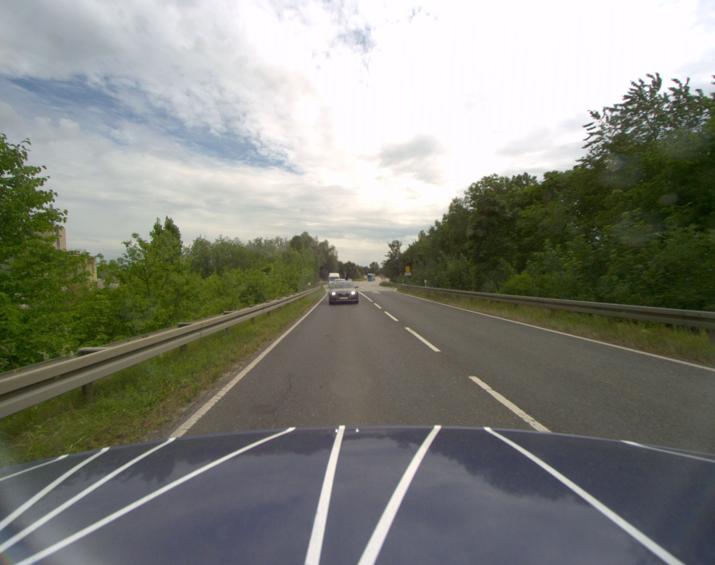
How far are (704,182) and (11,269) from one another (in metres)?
20.2

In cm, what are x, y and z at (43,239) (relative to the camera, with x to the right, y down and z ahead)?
(-532, -73, 450)

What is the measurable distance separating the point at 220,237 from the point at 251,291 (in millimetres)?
13294

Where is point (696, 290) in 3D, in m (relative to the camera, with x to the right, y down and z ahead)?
(8.89, 0.22, 7.95)

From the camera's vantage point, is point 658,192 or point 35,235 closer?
point 35,235

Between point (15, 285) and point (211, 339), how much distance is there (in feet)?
9.43

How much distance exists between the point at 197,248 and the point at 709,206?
29317 mm

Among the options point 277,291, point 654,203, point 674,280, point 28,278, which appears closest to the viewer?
point 28,278

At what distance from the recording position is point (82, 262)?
5339 millimetres

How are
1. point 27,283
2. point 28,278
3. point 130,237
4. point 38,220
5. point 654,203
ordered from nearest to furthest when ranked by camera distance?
1. point 27,283
2. point 28,278
3. point 38,220
4. point 130,237
5. point 654,203

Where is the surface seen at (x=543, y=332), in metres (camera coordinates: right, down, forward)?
(5.25, 1.43, 8.33)

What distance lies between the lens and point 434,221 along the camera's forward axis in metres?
47.3

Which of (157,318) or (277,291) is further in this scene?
(277,291)

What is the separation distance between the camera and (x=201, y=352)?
18.9 ft

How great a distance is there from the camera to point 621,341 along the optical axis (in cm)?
652

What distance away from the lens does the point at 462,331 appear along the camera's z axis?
8.60 m

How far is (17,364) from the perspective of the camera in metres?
3.55

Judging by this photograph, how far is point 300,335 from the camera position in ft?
27.6

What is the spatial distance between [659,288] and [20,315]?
14.2 m

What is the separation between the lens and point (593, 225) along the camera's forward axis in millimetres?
16237

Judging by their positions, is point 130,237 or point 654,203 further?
point 654,203

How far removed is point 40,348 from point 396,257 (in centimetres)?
6711

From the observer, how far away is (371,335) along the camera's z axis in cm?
826
